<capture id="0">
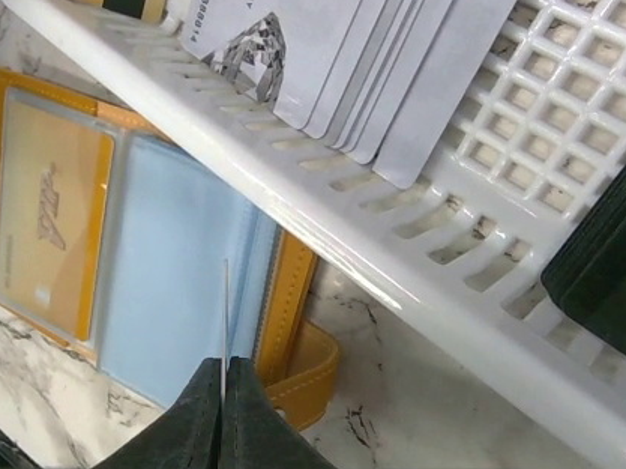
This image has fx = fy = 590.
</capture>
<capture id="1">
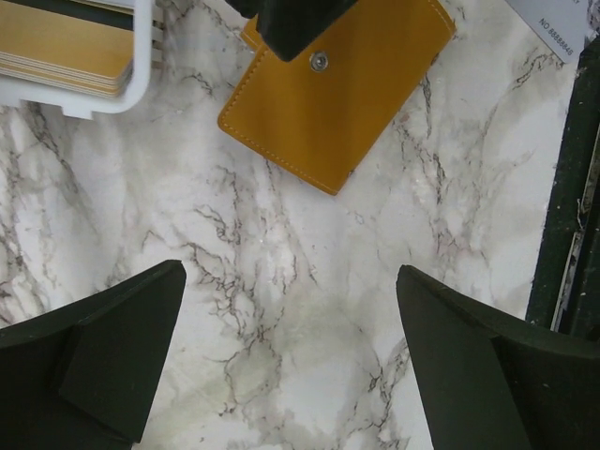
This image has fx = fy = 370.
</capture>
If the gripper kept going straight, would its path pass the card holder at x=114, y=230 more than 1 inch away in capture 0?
yep

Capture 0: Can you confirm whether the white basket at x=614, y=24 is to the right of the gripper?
yep

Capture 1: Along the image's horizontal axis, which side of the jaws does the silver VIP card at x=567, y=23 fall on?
right

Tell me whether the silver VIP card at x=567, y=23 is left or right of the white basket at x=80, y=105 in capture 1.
right

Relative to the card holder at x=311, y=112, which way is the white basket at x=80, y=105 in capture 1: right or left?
left

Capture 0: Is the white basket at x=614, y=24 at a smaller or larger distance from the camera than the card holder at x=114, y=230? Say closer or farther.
closer

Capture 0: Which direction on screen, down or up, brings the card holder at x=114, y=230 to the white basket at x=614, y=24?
up

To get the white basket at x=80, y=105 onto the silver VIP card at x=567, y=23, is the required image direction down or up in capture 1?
up

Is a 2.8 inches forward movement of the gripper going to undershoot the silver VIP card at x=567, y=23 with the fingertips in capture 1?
yep

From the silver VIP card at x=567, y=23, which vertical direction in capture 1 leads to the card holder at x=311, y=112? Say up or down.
down

